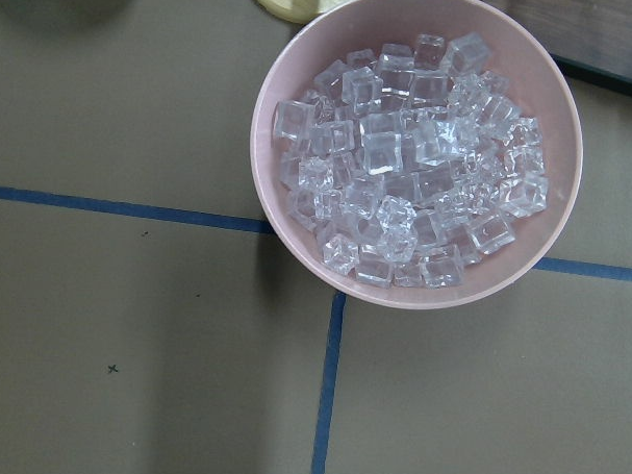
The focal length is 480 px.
1. Between pixel 503,123 and pixel 208,130, which is further from where the shot was taken?
pixel 208,130
2. If you measured straight from pixel 282,422 to pixel 392,214 with a ruler, what would you get?
~0.179m
3. What depth does the camera see pixel 297,230 at?
~0.311m
4. What's the distance to pixel 392,214 from the camera position?
~0.320m
5. Could you check if pixel 538,128 is closer to the camera than 0.15m? Answer yes or no.
no
6. What's the depth to pixel 282,422?
~0.365m
7. Report the depth value at pixel 79,288.
~0.375m
